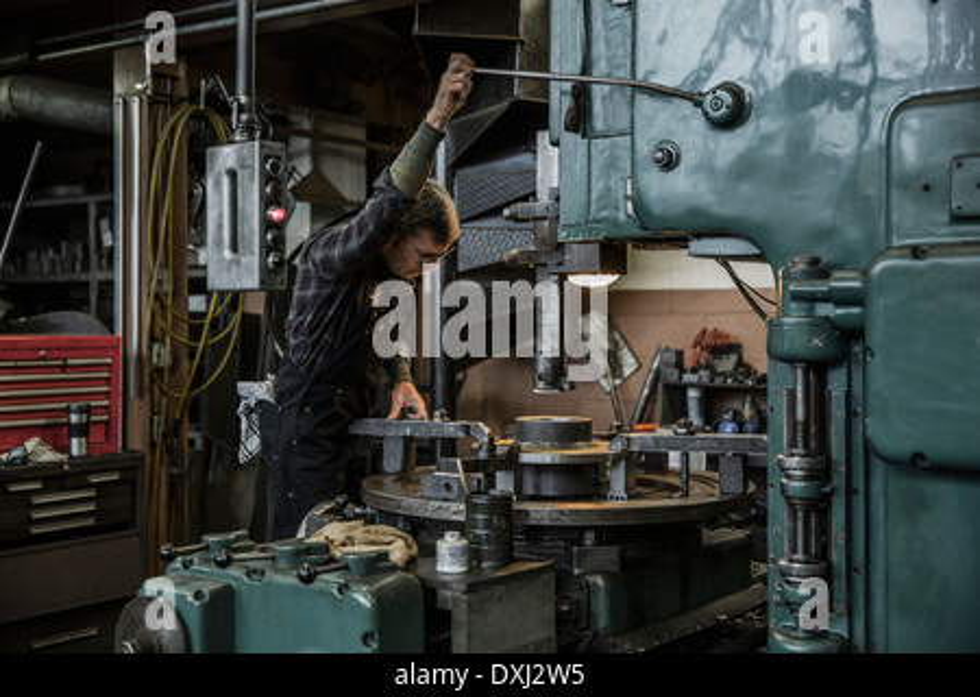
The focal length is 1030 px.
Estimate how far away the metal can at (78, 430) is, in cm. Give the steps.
Edge pixels: (78, 403), (78, 458)
Actual size ≈ 17.5 cm
Size in pixels = 458 − 403 = 55 px
Depth = focal length × actual size / size in pixels = 1030 × 17.5 / 55 = 327.7 cm
